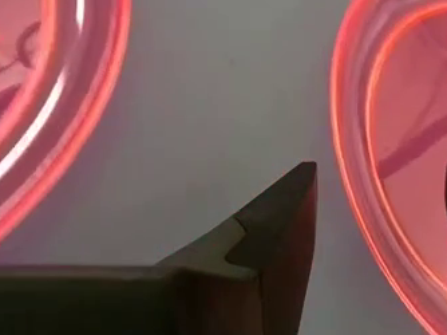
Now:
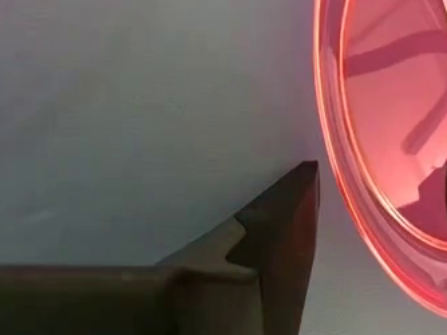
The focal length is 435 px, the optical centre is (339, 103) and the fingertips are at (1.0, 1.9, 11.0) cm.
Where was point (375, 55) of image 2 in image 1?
[404, 151]
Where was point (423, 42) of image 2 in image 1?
[446, 125]
